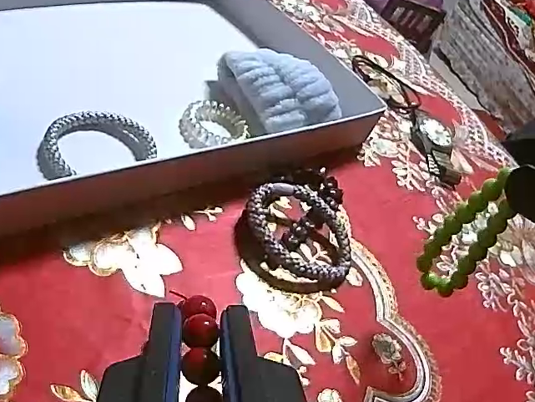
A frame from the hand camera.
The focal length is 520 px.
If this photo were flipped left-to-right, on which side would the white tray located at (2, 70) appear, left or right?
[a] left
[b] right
b
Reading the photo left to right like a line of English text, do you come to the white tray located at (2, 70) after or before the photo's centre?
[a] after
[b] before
b
